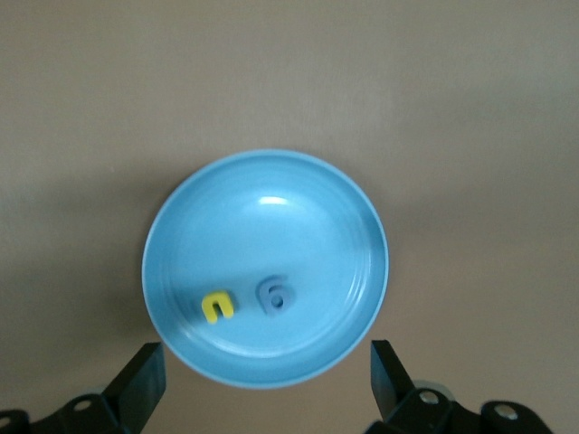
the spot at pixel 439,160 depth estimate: 0.31 m
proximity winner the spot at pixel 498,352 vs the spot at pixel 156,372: the spot at pixel 156,372
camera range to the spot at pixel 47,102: 0.25 m
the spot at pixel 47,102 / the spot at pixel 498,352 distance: 0.47 m
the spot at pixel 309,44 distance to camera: 0.28 m
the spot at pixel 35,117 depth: 0.25 m
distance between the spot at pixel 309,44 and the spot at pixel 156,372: 0.25 m
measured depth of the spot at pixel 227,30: 0.27 m
